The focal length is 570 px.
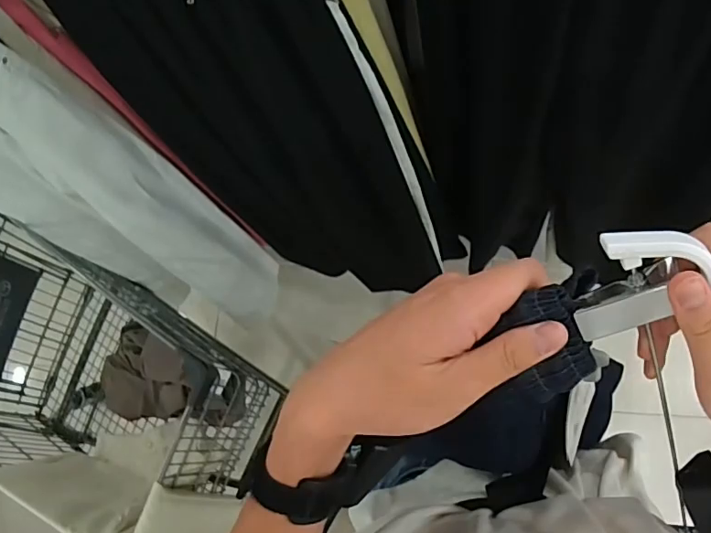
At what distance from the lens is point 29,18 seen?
562 mm

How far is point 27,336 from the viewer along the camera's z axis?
3.614 ft

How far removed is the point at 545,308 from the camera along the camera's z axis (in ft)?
0.839

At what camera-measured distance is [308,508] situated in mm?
300

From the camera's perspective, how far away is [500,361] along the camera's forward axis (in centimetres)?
25.8

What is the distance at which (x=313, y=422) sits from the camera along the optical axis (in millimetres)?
271

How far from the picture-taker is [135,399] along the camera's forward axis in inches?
39.96

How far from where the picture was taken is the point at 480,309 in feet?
0.865
